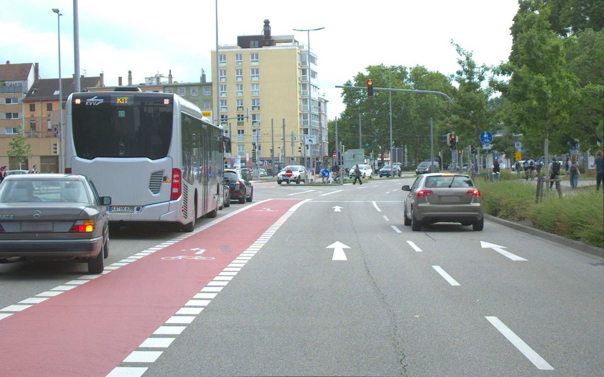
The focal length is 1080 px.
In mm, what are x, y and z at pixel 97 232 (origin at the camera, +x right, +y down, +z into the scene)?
(-2711, 632, 14419)

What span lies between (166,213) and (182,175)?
2.92 feet

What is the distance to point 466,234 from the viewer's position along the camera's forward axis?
81.7 ft

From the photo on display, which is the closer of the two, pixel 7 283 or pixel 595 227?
pixel 7 283

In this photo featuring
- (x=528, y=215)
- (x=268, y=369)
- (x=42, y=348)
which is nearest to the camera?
(x=268, y=369)

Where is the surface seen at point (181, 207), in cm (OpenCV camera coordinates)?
(-254, 48, 2306)

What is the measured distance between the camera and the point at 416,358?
29.0 feet

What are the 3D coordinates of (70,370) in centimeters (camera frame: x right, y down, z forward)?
(-174, 140, 815)

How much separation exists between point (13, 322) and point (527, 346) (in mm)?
4947

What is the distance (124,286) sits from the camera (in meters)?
14.0

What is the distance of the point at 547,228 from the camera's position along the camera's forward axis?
25.3 metres

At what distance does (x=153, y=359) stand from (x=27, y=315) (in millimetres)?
2939

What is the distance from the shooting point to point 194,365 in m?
8.44

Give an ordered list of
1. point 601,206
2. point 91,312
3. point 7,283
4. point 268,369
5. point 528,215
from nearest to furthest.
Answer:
point 268,369
point 91,312
point 7,283
point 601,206
point 528,215

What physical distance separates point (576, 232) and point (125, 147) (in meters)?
9.60

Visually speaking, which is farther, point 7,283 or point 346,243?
point 346,243

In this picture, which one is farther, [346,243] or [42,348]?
[346,243]

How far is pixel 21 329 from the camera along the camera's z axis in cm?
1011

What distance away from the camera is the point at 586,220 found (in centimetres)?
2106

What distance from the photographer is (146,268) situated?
649 inches

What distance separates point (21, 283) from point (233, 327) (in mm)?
5010

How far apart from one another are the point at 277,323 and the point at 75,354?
8.00 feet

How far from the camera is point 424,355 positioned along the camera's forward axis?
8.91 meters
